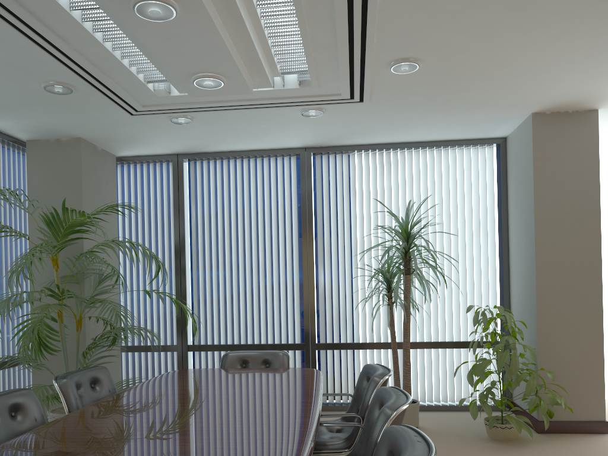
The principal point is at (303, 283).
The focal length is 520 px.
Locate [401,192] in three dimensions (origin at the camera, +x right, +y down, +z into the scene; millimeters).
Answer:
(1128, -1051, 6045)

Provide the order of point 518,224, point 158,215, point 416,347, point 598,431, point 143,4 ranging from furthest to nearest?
1. point 158,215
2. point 416,347
3. point 518,224
4. point 598,431
5. point 143,4

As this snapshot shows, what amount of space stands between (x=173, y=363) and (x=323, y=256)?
2.24 meters

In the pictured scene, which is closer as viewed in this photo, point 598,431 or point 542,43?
point 542,43

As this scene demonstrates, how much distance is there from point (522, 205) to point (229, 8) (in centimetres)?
371

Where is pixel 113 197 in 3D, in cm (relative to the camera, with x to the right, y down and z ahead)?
(-222, -101, 611)

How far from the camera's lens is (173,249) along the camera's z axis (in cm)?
629

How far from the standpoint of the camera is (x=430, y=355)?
5992 mm

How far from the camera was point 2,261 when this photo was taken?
5278 millimetres

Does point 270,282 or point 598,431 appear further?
point 270,282

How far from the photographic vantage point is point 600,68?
3946mm

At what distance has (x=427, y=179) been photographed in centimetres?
598

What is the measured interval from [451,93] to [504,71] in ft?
1.71

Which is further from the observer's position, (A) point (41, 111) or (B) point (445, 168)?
(B) point (445, 168)

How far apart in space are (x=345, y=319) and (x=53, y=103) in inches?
143

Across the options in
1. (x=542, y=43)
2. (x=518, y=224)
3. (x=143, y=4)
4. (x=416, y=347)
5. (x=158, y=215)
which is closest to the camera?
(x=143, y=4)

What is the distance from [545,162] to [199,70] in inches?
133

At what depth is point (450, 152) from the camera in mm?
5998

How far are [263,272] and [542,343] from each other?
308 centimetres

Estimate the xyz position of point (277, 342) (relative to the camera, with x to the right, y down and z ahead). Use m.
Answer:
(-0.31, 0.69, 6.18)

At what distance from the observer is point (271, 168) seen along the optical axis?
619 centimetres

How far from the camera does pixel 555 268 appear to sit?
195 inches

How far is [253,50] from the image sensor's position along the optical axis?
3278 mm
